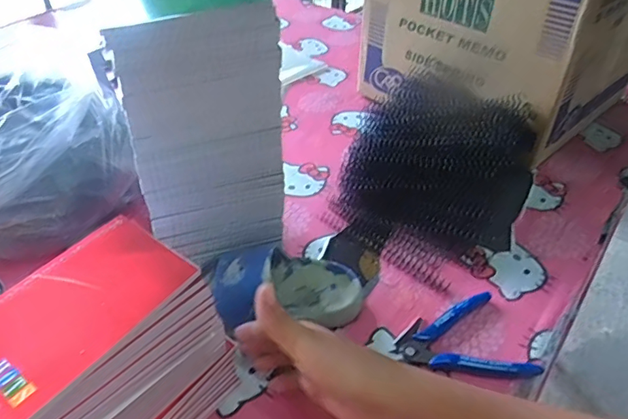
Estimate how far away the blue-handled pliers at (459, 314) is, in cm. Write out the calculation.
Opposite edges: (412, 364), (540, 364)
Physical size parallel to the image plane: about 11.5 cm
Apparent size = 540 - 412 = 128 px
Focal length: about 500 px
Depth = focal length * physical size / apparent size = 500 * 11.5 / 128 = 44.9 cm
